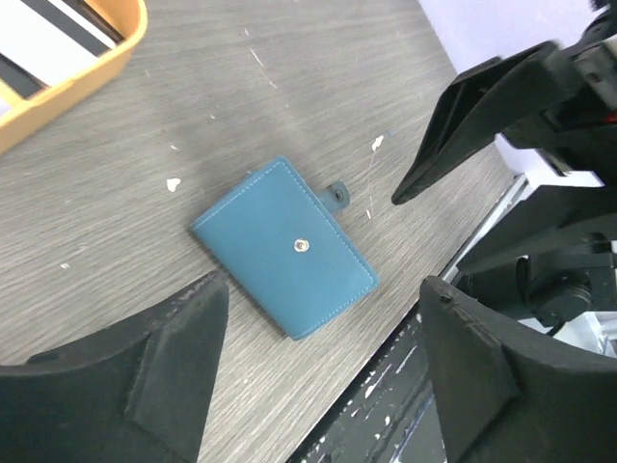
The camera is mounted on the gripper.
Camera-to-point (174, 440) range? [cm] Just the number. Answer: 10.0
Camera-to-tray at (66, 92) range? [cm] Just the number. Answer: 22.1
Camera-to-point (524, 109) range? [cm] Just the number. Answer: 17.8
Camera-to-card holder at (285, 247) range? [cm] Just the number. Answer: 25.7
Camera-to-point (243, 393) range? [cm] Just the number. Answer: 26.4
Camera-to-point (211, 89) range? [cm] Just the number. Answer: 32.3
